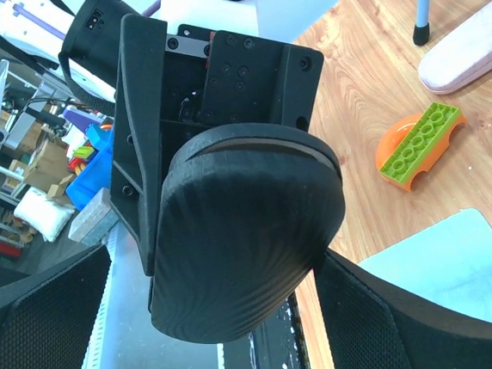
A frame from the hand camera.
How big is the sideways gap from the hand to the orange-and-green toy, and which way in centimeters? Roughly is fine.
right by 21 centimeters
is the green brick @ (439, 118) left of the jaws
(yes/no)
no
Determine if the end effector, advanced 29 centimeters along its pointing direction, would still be short of the orange-and-green toy. (yes/no)
no
